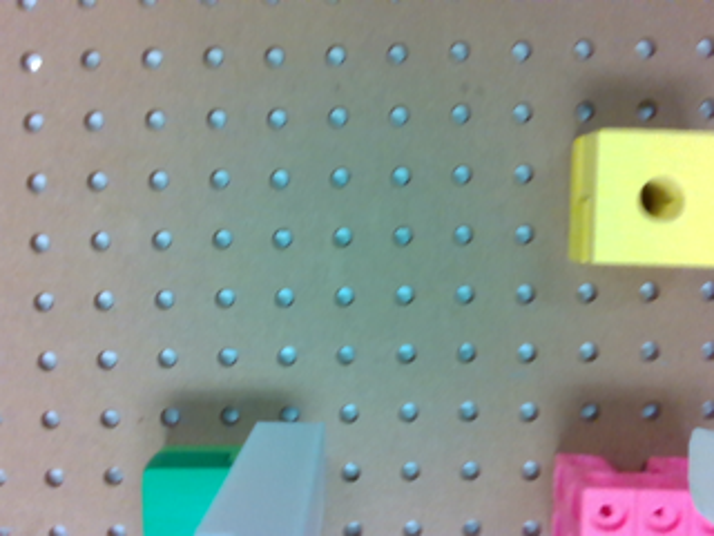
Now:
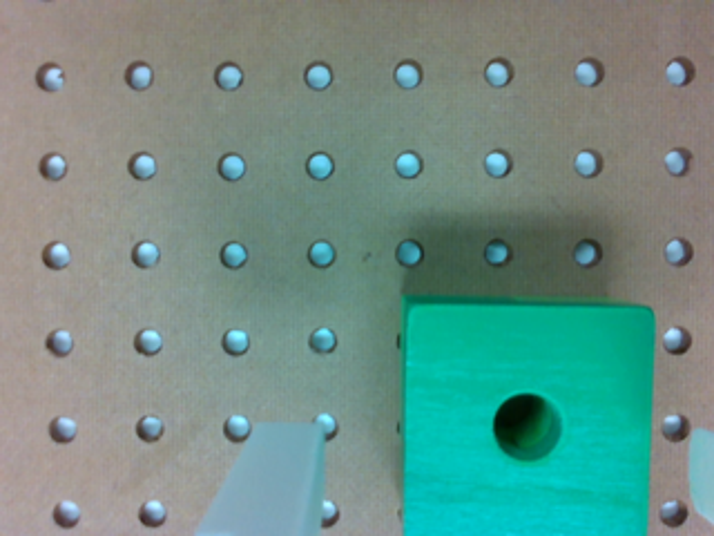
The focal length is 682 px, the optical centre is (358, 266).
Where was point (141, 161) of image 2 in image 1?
out of view
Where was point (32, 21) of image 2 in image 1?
out of view
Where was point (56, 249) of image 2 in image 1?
out of view
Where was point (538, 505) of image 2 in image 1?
out of view
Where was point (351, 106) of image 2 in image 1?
[126, 321]
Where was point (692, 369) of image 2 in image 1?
[359, 494]
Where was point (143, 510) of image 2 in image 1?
out of view
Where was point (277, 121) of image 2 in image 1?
[76, 332]
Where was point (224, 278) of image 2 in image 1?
[43, 437]
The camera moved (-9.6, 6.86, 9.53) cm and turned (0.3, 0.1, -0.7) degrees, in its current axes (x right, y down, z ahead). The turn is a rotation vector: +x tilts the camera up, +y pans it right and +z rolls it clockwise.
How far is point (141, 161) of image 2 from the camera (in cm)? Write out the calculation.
Match in image 1: out of view, so can't triangulate
Depth ~ 19.6 cm
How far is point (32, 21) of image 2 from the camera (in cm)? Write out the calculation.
Match in image 1: out of view, so can't triangulate
Depth ~ 19.3 cm
